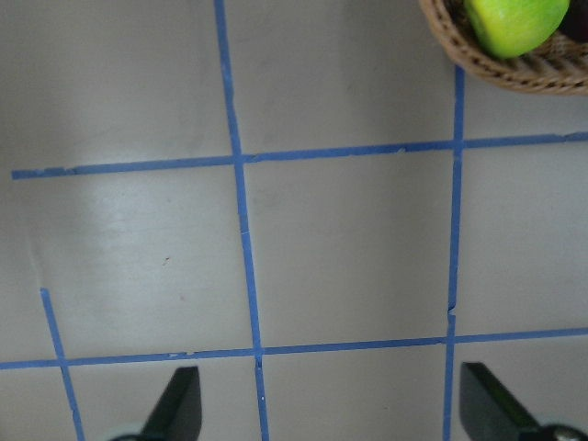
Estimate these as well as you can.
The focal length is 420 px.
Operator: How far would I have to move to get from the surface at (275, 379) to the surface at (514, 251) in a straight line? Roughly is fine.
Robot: A string stretched from the surface at (275, 379) to the surface at (514, 251) would measure 328 millimetres.
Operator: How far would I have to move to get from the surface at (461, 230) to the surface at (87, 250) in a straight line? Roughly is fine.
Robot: A string stretched from the surface at (461, 230) to the surface at (87, 250) would measure 428 millimetres.
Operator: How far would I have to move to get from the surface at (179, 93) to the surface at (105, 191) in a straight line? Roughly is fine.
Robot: A string stretched from the surface at (179, 93) to the surface at (105, 191) would measure 138 millimetres.
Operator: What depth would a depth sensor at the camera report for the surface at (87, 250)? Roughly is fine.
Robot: Along the camera's viewing axis, the surface at (87, 250) is 488 millimetres out.
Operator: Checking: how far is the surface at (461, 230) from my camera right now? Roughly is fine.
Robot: The surface at (461, 230) lies at roughly 482 millimetres from the camera.
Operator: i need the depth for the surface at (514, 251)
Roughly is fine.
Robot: Along the camera's viewing axis, the surface at (514, 251) is 489 millimetres out.
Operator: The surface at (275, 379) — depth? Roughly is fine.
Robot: Measured from the camera, the surface at (275, 379) is 538 millimetres away.
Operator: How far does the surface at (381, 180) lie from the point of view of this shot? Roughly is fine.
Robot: The distance between the camera and the surface at (381, 180) comes out to 465 millimetres.
